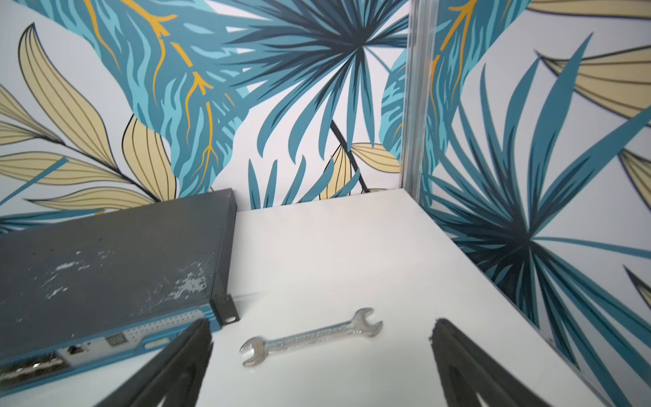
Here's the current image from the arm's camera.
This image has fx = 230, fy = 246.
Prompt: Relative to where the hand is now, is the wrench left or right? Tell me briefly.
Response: Easy: left.

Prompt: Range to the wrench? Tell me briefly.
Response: 23.9 cm, roughly.

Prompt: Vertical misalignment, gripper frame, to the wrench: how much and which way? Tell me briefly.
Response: Around 14.6 cm down, I think.

